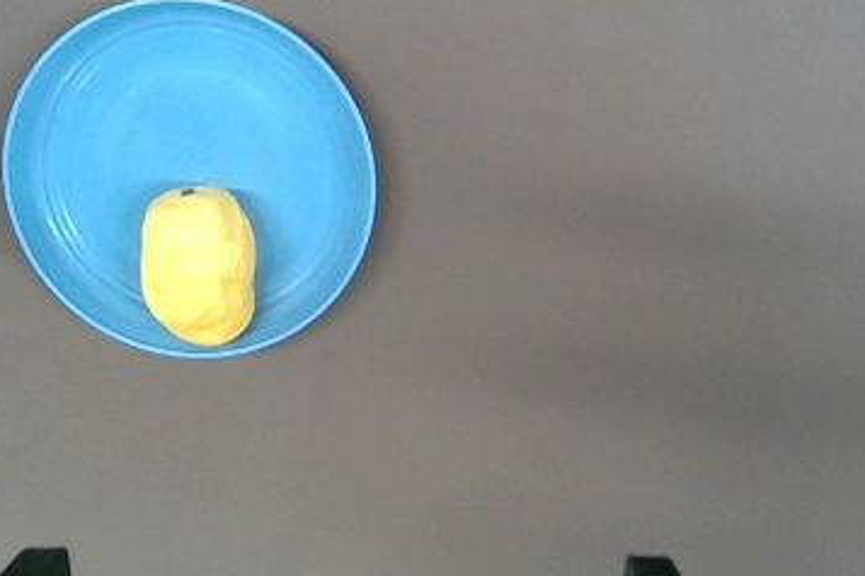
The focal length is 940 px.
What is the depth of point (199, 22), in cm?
48.8
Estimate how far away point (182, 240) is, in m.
0.480
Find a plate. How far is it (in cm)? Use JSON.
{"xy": [110, 129], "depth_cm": 50.9}
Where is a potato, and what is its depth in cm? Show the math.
Pixel: (197, 272)
Edge pixels: (198, 187), (198, 344)
Span in pixels = 344 - 187 = 157 px
Physical span: about 8.5 cm
Distance = focal length * physical span / span in pixels = 940 * 8.5 / 157 = 50.9 cm
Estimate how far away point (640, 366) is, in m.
0.552
